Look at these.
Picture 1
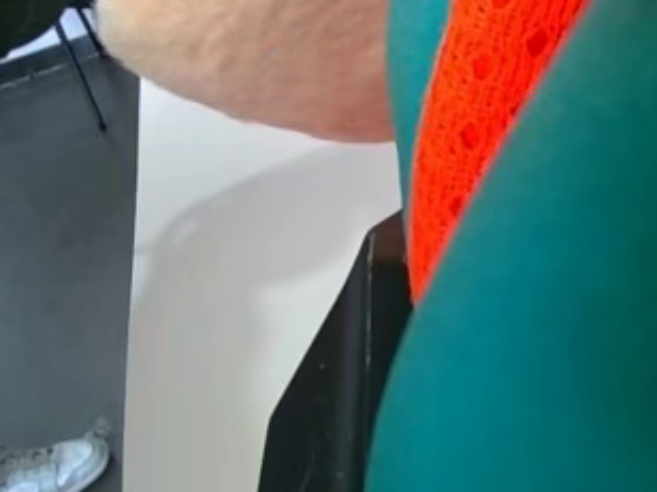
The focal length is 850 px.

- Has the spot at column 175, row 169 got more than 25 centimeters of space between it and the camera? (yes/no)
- Yes
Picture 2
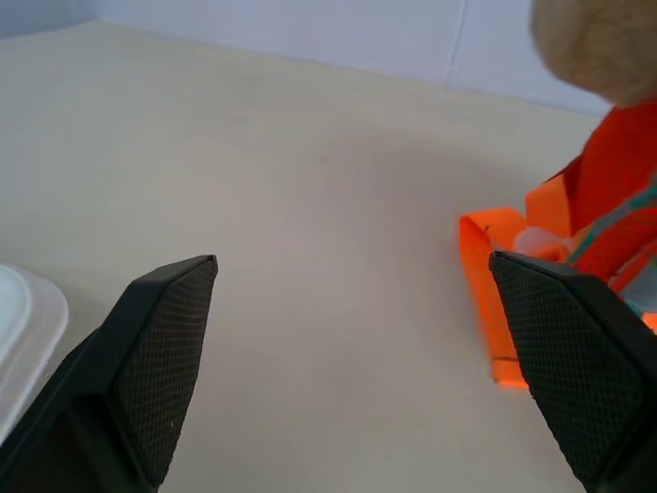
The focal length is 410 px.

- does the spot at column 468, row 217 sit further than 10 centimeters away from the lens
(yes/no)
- Yes
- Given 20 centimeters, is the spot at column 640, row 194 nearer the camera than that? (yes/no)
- Yes
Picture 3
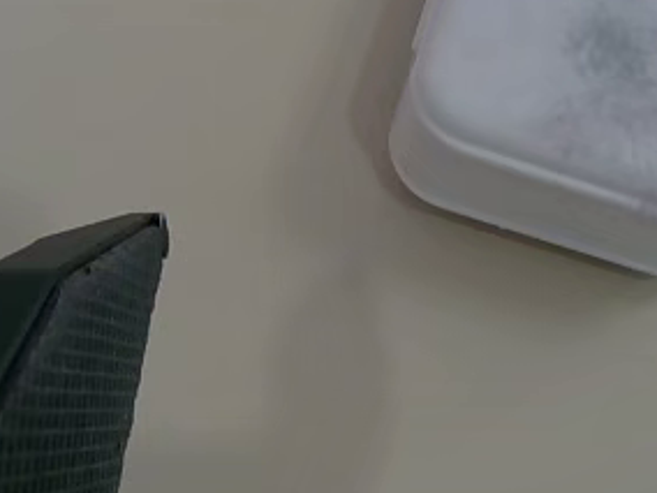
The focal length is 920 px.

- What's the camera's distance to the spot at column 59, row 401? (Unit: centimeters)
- 7.4 centimeters
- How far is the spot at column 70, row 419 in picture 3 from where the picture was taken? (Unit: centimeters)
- 7.7 centimeters
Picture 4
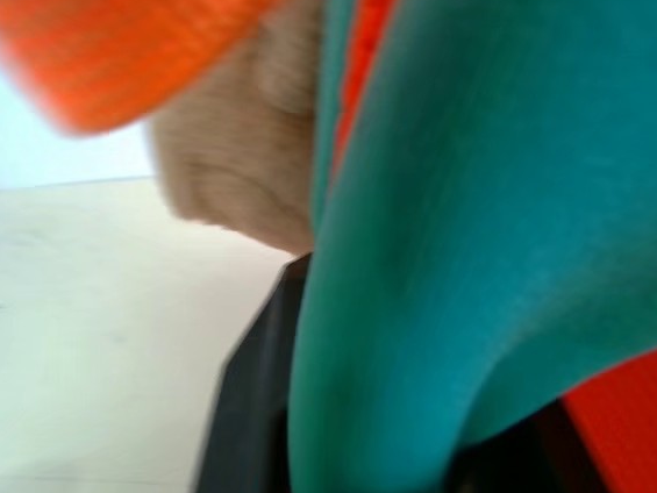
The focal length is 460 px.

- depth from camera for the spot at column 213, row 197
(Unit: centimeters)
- 10.0 centimeters
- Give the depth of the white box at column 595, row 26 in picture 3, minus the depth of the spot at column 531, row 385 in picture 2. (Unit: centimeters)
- 10.7 centimeters
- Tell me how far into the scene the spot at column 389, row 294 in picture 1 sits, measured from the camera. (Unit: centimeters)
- 7.1 centimeters
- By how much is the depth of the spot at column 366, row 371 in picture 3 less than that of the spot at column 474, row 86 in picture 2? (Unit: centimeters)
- 32.4 centimeters
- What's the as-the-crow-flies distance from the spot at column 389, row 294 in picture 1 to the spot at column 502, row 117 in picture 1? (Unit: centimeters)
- 1.8 centimeters
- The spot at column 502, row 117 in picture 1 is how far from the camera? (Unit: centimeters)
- 6.2 centimeters
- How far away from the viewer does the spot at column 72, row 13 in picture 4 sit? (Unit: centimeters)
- 8.3 centimeters
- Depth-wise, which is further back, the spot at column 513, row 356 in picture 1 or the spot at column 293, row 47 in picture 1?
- The spot at column 293, row 47 in picture 1
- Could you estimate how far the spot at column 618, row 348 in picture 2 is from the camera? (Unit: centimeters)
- 6.1 centimeters
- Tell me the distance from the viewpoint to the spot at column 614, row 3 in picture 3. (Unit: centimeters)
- 19.6 centimeters
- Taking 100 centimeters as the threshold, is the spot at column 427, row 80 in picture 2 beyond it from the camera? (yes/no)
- No
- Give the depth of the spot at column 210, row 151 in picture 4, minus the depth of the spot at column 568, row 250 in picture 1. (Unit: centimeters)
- 4.1 centimeters
